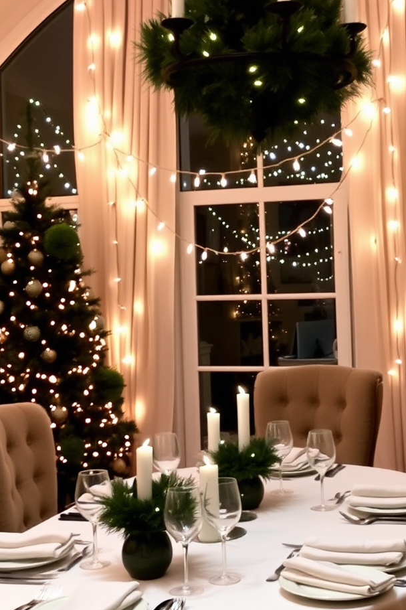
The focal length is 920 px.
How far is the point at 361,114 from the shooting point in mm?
4930

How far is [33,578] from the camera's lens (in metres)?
2.14

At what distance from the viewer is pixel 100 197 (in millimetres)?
5403

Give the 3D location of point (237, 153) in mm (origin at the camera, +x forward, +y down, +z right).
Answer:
(5290, -882, 198)

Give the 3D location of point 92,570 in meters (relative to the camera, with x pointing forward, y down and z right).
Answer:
(2.18, 0.62, -0.26)

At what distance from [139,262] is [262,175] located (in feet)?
2.84

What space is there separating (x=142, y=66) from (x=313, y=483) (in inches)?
119

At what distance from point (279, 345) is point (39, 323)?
53.2 inches

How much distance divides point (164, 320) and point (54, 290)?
0.65 meters

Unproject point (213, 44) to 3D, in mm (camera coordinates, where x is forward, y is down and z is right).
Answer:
(2334, -668, 26)

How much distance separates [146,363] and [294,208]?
48.3 inches

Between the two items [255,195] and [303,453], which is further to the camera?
[255,195]

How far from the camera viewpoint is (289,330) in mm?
5227

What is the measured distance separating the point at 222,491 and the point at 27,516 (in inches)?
55.5

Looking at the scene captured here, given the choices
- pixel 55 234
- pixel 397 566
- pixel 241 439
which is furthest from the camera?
pixel 55 234

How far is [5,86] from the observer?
5.85m

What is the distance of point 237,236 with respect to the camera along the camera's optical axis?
209 inches

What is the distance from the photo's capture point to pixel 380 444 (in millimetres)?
4821

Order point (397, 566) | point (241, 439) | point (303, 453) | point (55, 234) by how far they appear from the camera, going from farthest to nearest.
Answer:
point (55, 234) → point (303, 453) → point (241, 439) → point (397, 566)

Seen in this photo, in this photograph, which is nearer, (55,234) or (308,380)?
(308,380)

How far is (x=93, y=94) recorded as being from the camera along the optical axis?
17.8 ft

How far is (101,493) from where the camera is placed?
2193mm

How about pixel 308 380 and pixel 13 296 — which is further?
pixel 13 296
